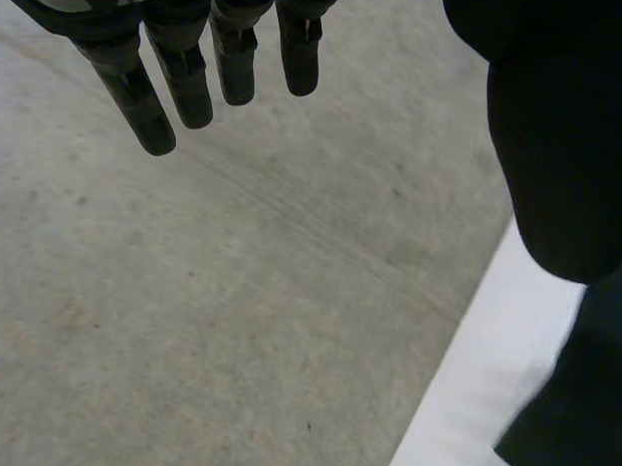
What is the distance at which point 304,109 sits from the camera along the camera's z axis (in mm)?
554

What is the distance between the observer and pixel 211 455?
1.431 ft

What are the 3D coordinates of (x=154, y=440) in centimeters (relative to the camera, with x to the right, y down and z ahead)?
(-17.6, 23.3, 43.5)

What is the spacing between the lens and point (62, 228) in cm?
48.6

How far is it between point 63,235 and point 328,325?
34.5 cm

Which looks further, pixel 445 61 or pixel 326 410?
pixel 445 61

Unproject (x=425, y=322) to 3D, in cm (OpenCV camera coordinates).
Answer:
(14.4, 11.3, 49.3)

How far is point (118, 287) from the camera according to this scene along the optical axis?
0.47m

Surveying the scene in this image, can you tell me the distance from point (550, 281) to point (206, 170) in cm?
41.1

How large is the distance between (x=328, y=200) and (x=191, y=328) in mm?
235

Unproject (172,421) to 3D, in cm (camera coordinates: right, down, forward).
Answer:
(-15.7, 21.4, 44.2)

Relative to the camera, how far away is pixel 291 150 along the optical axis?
0.54 meters

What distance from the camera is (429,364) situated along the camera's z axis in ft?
1.58

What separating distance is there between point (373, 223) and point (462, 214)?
0.12 meters

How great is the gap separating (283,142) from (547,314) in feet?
1.22

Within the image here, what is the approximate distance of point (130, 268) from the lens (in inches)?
18.90

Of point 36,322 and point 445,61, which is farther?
point 445,61

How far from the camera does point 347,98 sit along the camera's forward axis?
1.850ft

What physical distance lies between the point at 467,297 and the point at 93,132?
536 mm

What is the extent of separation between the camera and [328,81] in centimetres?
56.9

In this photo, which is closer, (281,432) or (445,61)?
(281,432)
